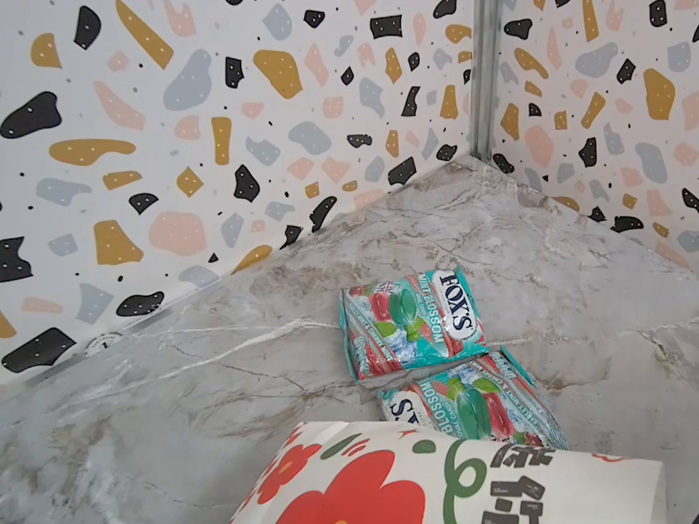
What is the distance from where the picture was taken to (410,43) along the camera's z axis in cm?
69.9

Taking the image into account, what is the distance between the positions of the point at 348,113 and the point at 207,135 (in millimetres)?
185

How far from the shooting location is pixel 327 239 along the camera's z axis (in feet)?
2.241

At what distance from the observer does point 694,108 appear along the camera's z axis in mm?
543

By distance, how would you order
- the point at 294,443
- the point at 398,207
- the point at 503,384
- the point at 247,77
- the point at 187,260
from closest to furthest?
the point at 294,443 < the point at 503,384 < the point at 247,77 < the point at 187,260 < the point at 398,207

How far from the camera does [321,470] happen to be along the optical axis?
24.6 centimetres

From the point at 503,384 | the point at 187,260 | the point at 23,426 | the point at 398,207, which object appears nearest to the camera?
the point at 503,384

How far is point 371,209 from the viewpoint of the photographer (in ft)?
2.361

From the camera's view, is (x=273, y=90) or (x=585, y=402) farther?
(x=273, y=90)

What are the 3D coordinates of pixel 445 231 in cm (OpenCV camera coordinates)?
(13.6, -3.9, 66.5)

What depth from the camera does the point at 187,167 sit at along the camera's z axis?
60.2cm

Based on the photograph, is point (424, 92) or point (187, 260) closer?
point (187, 260)

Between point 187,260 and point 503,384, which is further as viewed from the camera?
point 187,260

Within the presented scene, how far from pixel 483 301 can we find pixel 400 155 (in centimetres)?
30.0

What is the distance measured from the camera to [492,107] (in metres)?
0.812

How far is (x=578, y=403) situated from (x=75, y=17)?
548mm

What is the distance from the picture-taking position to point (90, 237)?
575 millimetres

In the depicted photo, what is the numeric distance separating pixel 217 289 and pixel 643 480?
55.5 centimetres

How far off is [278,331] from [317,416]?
125 mm

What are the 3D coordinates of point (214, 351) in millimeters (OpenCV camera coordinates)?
(-137, 93, 559)

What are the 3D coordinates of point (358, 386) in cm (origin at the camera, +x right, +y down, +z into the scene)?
(1.1, 12.0, 49.2)

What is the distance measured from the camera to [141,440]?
0.487 metres

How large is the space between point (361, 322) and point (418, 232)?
0.207m
